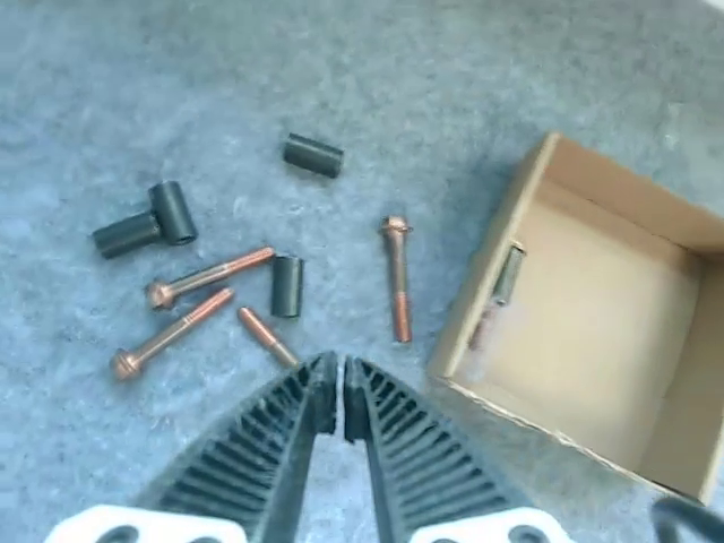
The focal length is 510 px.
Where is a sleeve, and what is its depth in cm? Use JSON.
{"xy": [312, 156], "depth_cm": 30.4}
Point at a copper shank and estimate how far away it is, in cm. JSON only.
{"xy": [401, 283], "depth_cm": 30.5}
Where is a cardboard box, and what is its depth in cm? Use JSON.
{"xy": [677, 427], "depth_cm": 30.3}
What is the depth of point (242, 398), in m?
0.292
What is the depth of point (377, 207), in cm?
32.0
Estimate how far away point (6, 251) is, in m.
0.288
